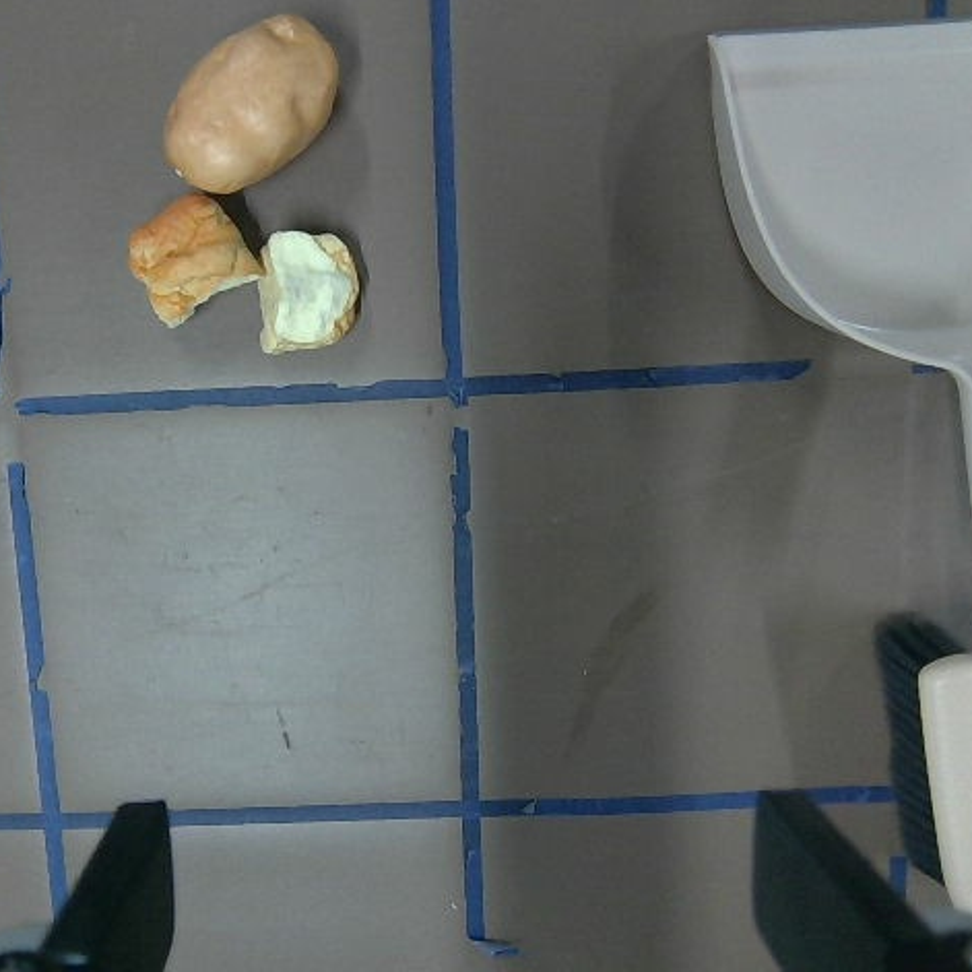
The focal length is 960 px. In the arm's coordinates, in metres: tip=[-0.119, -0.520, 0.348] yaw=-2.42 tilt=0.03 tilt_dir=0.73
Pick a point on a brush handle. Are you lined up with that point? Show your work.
Brush handle: at (960, 684)
Going straight down, the gripper lands at: (426, 512)
Offset right in the image ≈ 0.257 m
Offset up in the image ≈ -0.081 m
Image right, in the arm's axes = (cos(yaw), sin(yaw)) = (cos(-2.42), sin(-2.42)) = (-0.751, -0.661)
Image up, in the arm's axes = (-sin(yaw), cos(yaw)) = (0.661, -0.751)
Move = offset right * image right + offset up * image up = 0.257 * (-0.751, -0.661) + (-0.081) * (0.661, -0.751) = (-0.247, -0.109) m
Goal = tip + move = (-0.119, -0.520) + (-0.247, -0.109) = (-0.366, -0.629) m
Length of the move = sqrt((-0.247)^2 + (-0.109)^2) = 0.270 m
Lined up (within 0.02 m)? 0.270 >= 0.02, so no
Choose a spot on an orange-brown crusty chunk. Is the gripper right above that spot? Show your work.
Orange-brown crusty chunk: at (190, 254)
Going straight down, the gripper lands at: (426, 512)
Offset right in the image ≈ -0.110 m
Offset up in the image ≈ 0.132 m
Image right, in the arm's axes = (cos(yaw), sin(yaw)) = (cos(-2.42), sin(-2.42)) = (-0.751, -0.661)
Image up, in the arm's axes = (-sin(yaw), cos(yaw)) = (0.661, -0.751)
Move = offset right * image right + offset up * image up = -0.110 * (-0.751, -0.661) + 0.132 * (0.661, -0.751) = (0.170, -0.026) m
Goal = tip + move = (-0.119, -0.520) + (0.170, -0.026) = (0.051, -0.546) m
Length of the move = sqrt(0.170^2 + (-0.026)^2) = 0.172 m
Lined up (within 0.02 m)? 0.172 >= 0.02, so no
